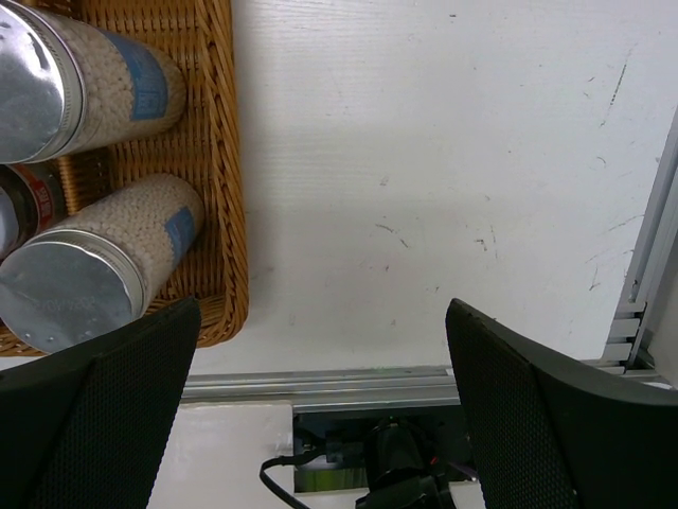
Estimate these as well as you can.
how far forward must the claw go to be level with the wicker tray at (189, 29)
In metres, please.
0.212 metres ahead.
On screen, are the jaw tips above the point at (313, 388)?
Yes.
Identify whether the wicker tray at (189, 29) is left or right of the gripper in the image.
Left, that's it.
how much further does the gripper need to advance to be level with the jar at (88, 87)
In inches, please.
Approximately 2.9 inches.
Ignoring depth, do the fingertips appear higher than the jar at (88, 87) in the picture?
No.
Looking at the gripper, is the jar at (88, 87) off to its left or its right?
Left for the jar at (88, 87).
